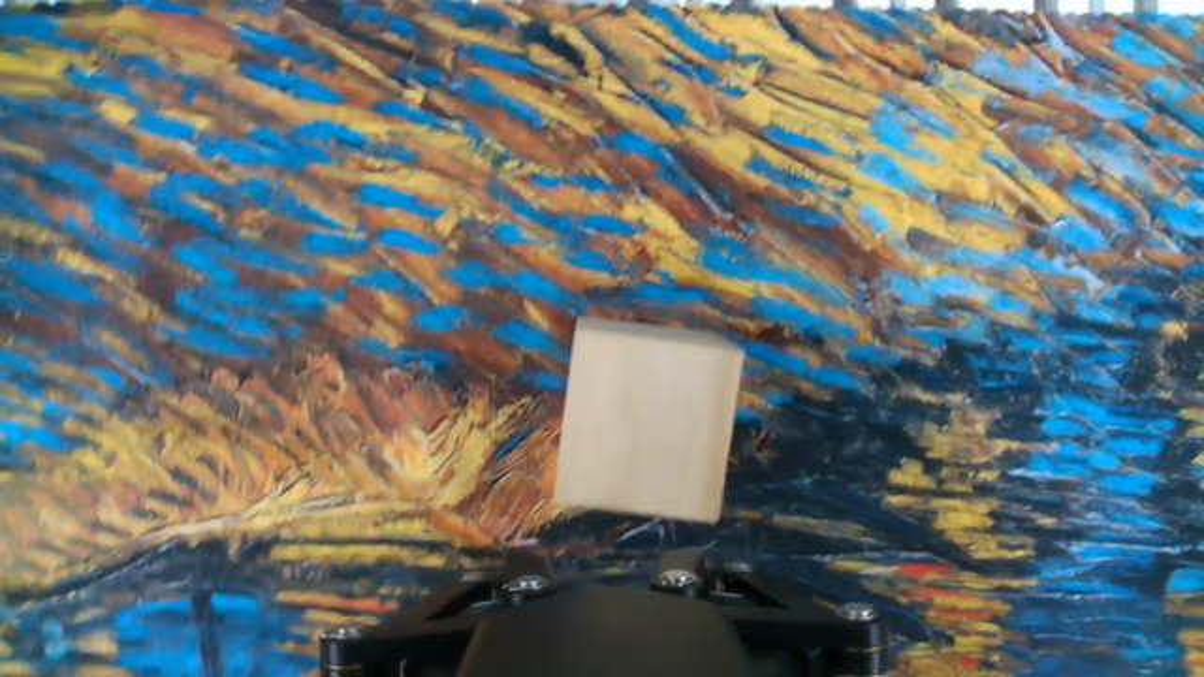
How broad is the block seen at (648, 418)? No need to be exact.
6 centimeters
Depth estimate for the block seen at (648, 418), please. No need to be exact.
30 centimeters
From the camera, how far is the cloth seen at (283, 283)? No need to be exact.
35 centimeters
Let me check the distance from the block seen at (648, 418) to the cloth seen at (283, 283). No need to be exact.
16 centimeters
